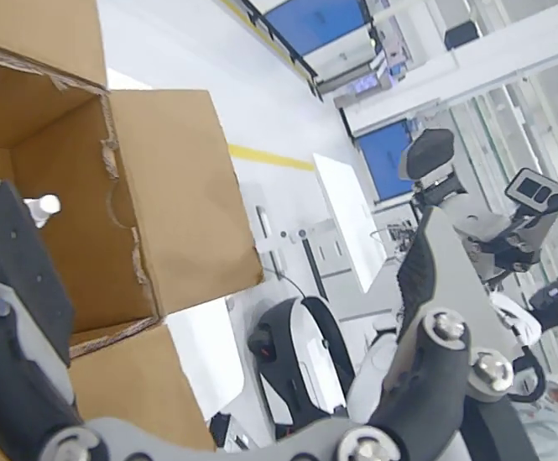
Pick the farther one: the point at [328, 56] or the point at [90, 327]. The point at [328, 56].
is the point at [164, 116] closer than 90 cm to the camera Yes.
Is it more than 80 cm from the camera to the point at [145, 160]? No.
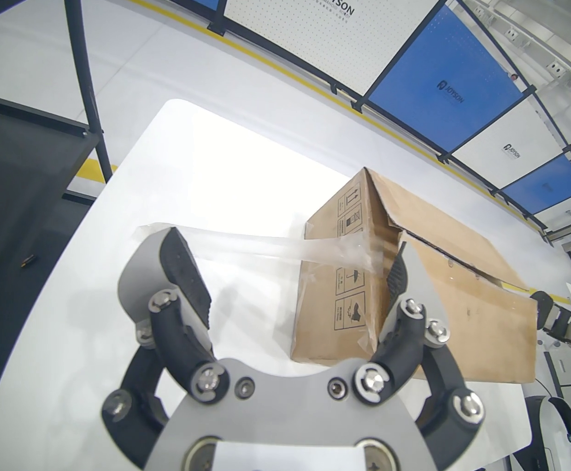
Pick the farther one: the point at [151, 147] or the point at [432, 79]. The point at [432, 79].
is the point at [286, 44] closer than 300 cm to the camera Yes.
Is it more than 200 cm from the camera to the point at [502, 211]? Yes.
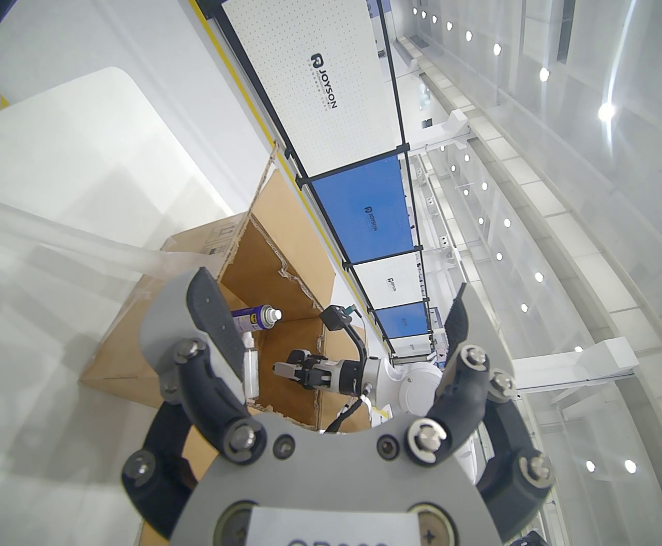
Pick the farther one: the point at [219, 203] or the point at [563, 297]. The point at [563, 297].
is the point at [580, 333] closer than 300 cm to the camera No.
Is it more than 3.8 cm from the camera to the point at [419, 494]? Yes.
